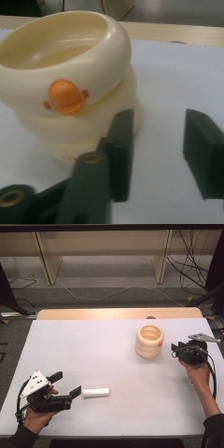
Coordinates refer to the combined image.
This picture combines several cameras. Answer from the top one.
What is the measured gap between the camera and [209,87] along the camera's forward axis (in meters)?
0.223

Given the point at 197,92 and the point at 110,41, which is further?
the point at 197,92

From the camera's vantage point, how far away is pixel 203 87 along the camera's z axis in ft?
0.738

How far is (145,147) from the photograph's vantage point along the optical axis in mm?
190

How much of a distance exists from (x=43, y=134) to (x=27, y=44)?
0.074m

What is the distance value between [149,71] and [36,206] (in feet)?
0.744

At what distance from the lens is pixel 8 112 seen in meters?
0.266

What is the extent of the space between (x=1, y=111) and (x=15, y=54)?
0.421 ft

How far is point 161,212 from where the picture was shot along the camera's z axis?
150 mm

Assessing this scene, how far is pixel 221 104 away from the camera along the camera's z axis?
20.2 centimetres

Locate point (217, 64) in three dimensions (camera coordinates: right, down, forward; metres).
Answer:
(0.137, -0.063, 0.246)

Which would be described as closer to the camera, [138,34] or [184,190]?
[184,190]

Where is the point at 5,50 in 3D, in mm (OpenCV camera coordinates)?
(-76, -44, 158)

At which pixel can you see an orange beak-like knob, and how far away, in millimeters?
[64,96], 122 millimeters

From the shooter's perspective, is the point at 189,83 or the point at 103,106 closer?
the point at 103,106

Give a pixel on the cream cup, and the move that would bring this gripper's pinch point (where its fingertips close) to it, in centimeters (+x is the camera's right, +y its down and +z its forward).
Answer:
[65, 82], offset (-5.0, -2.3, 1.0)

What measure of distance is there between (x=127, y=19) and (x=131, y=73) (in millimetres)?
1910

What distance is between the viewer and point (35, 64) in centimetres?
17.8

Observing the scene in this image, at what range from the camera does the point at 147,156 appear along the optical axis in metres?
0.184
